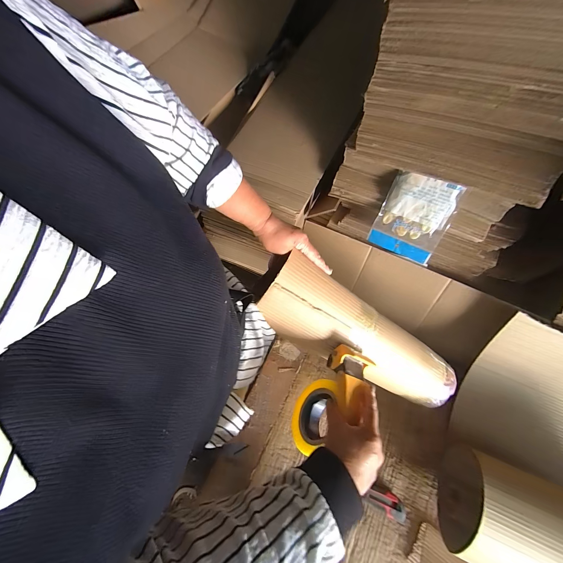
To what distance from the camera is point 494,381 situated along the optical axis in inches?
22.44

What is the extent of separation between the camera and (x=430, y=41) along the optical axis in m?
0.364

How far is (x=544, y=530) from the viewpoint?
388mm

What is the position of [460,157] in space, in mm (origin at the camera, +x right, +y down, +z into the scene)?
(315, -219, 445)

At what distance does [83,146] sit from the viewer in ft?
0.500

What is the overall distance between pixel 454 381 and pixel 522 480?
17.9 centimetres

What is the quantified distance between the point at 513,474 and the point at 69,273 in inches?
27.75

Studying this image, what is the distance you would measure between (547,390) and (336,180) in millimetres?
645

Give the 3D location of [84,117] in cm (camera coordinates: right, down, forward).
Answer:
(-11.9, -9.9, 15.2)

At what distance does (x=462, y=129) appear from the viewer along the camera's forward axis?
41.7 centimetres

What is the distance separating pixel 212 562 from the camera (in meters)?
0.226

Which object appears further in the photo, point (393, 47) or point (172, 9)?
point (172, 9)

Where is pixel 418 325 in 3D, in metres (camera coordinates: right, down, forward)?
(0.354, 0.113, 0.652)

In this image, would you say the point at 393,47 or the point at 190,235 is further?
the point at 393,47

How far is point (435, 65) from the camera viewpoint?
381 millimetres

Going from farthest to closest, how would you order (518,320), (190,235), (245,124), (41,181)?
(245,124) > (518,320) > (190,235) > (41,181)

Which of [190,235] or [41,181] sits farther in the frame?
[190,235]

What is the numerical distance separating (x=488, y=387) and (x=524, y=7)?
653 millimetres

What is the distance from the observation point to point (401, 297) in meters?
0.655

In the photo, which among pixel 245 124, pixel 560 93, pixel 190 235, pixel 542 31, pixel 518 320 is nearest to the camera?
pixel 190 235

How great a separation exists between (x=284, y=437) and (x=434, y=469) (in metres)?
0.329

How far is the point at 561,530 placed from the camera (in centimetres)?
38.7

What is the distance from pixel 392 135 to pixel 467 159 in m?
0.136
